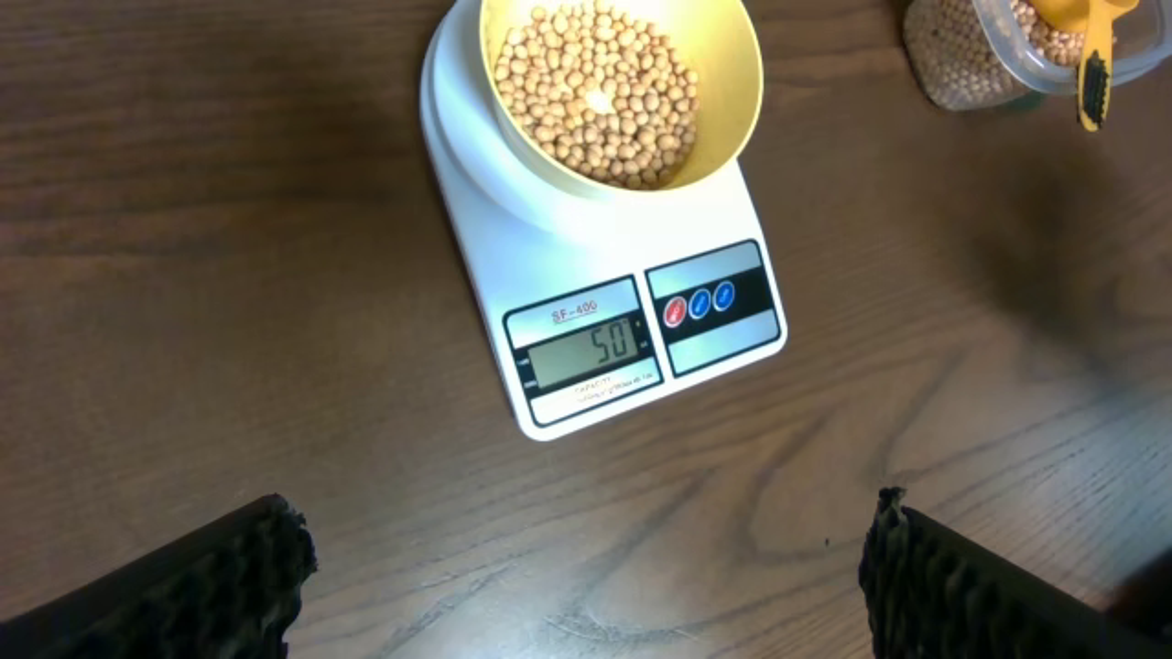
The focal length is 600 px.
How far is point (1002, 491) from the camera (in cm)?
36.5
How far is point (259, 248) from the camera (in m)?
0.261
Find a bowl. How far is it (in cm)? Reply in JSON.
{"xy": [726, 30], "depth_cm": 26.1}
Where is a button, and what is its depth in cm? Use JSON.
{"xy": [726, 293], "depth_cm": 30.4}
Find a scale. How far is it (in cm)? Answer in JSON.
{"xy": [629, 299], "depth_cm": 28.6}
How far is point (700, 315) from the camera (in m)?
0.299
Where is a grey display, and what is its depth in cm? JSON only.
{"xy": [599, 346], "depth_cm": 28.1}
